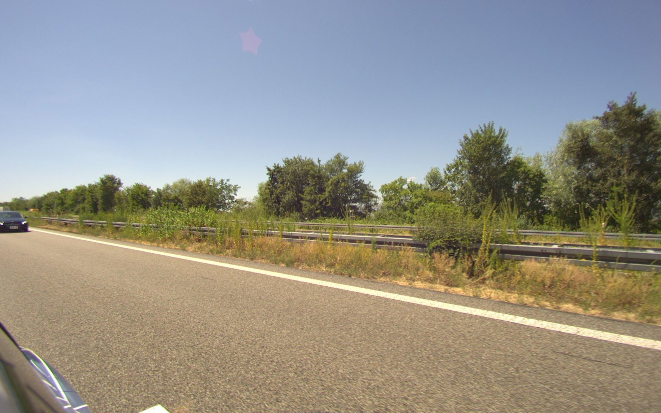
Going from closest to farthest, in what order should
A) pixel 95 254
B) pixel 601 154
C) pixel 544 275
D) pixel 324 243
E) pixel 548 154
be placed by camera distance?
pixel 544 275, pixel 324 243, pixel 95 254, pixel 601 154, pixel 548 154

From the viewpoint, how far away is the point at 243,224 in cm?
1214

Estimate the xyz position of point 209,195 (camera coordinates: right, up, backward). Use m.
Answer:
(-19.18, 1.59, -57.07)

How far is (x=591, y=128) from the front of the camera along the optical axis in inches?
1007

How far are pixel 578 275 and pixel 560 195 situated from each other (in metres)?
22.6

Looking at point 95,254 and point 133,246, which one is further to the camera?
point 133,246

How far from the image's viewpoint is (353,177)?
40.2 metres

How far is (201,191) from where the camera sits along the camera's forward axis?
58.0m

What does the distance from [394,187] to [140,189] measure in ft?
214

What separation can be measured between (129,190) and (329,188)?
58.9m

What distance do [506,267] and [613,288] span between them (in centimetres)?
161

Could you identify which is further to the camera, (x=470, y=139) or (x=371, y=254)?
(x=470, y=139)

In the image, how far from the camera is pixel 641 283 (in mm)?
5140

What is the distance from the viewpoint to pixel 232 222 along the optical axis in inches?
487

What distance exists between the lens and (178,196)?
69.8 m

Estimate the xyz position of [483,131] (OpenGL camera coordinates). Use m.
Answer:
(12.89, 5.82, -28.07)

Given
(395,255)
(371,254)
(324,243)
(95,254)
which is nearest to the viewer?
(395,255)

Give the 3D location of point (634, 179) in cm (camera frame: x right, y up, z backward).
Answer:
(1963, 161, -2183)

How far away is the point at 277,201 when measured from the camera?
151 feet

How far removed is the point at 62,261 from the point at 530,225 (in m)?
27.1

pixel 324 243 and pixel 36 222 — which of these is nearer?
pixel 324 243

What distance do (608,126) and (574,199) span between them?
21.8 ft

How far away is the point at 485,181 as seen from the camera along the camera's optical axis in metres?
27.8
